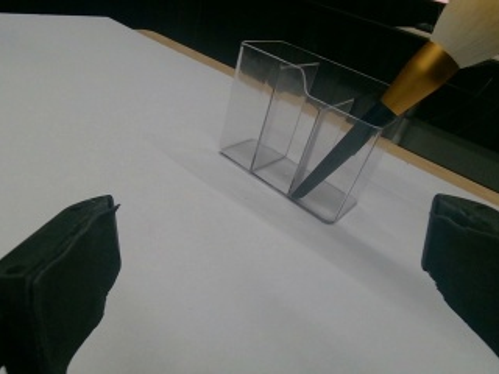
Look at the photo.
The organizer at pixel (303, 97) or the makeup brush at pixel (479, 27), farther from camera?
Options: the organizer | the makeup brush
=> the organizer
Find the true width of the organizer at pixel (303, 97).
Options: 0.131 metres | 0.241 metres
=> 0.131 metres
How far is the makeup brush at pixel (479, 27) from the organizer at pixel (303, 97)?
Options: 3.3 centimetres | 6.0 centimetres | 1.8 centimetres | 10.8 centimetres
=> 10.8 centimetres
